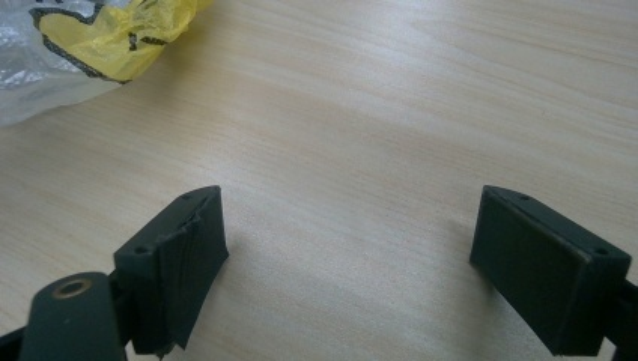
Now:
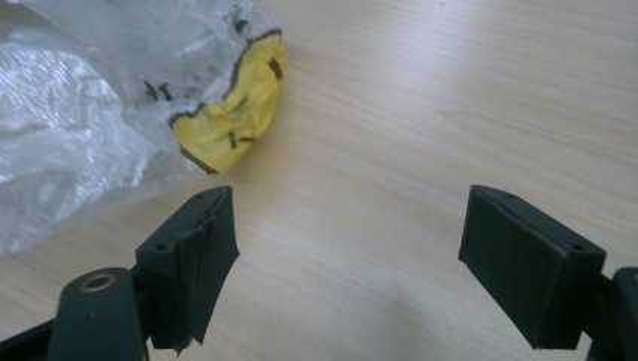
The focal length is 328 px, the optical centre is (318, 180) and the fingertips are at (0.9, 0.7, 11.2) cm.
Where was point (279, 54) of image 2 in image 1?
out of view
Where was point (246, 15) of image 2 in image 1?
out of view
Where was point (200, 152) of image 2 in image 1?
[88, 56]
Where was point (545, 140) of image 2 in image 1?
[534, 48]
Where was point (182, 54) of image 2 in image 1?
out of view
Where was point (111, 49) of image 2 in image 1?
out of view
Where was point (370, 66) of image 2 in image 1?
out of view
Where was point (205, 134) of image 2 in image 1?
[97, 37]
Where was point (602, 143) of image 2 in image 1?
[601, 48]
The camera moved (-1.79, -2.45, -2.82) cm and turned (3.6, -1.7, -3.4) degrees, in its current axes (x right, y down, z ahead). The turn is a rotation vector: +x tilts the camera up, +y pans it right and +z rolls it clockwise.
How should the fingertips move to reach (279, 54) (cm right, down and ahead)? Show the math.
Match in image 1: out of view, so can't triangulate
Depth by eye ≈ 17.3 cm
Right of the camera = (x − centre x) × depth ÷ focal length = (279 − 318) × 17.3 ÷ 328 = -2.1 cm
Down from the camera = (y − centre y) × depth ÷ focal length = (54 − 180) × 17.3 ÷ 328 = -6.6 cm
Offset = (right, down, depth) − fingertips = (-2.1, -6.6, 17.3) − (0.9, 0.7, 11.2) = (-3.0, -7.3, 6.1) cm
If I closed now, would that point be between the fingertips? no
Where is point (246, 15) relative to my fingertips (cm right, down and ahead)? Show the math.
Match in image 1: out of view, so can't triangulate
Depth by eye ≈ 17.8 cm
Right of the camera = (x − centre x) × depth ÷ focal length = (246 − 318) × 17.8 ÷ 328 = -3.9 cm
Down from the camera = (y − centre y) × depth ÷ focal length = (15 − 180) × 17.8 ÷ 328 = -9.0 cm
Offset = (right, down, depth) − fingertips = (-3.9, -9.0, 17.8) − (0.9, 0.7, 11.2) = (-4.8, -9.7, 6.6) cm
If I closed now, would that point be between the fingertips? no
